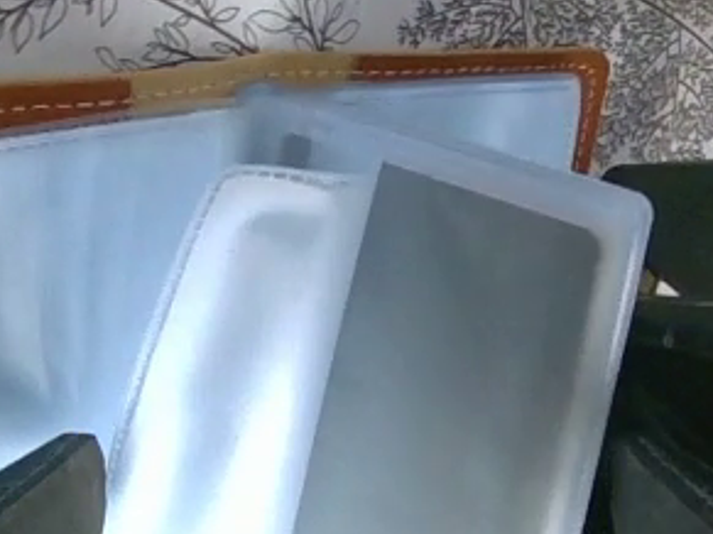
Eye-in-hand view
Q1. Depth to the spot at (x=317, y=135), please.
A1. 6.1 inches.

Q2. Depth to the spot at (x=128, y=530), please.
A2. 6.4 inches.

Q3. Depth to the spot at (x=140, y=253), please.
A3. 6.4 inches.

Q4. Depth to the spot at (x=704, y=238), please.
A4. 8.2 inches.

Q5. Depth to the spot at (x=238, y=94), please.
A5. 6.6 inches.

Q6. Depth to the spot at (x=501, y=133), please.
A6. 7.8 inches.

